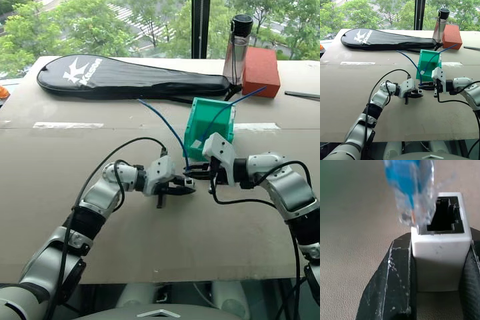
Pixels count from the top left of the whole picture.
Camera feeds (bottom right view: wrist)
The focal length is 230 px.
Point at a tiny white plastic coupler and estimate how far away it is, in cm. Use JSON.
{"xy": [437, 241], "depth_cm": 7.0}
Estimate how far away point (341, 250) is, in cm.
10.2
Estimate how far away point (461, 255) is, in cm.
7.4
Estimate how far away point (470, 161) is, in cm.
14.0
